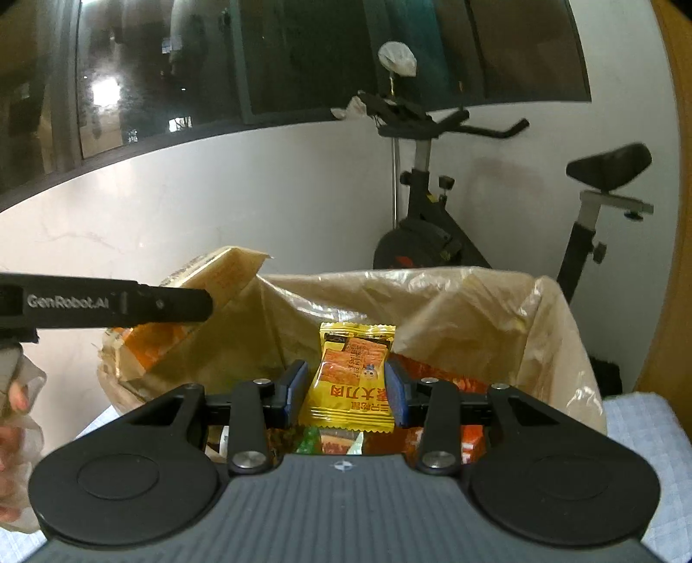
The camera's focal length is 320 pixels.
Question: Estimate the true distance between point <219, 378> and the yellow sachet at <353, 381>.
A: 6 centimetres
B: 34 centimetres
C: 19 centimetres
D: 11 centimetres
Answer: C: 19 centimetres

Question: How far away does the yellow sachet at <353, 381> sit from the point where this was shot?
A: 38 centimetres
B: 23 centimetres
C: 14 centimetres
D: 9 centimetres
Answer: C: 14 centimetres

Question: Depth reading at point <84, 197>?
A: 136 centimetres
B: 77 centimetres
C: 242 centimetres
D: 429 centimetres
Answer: B: 77 centimetres

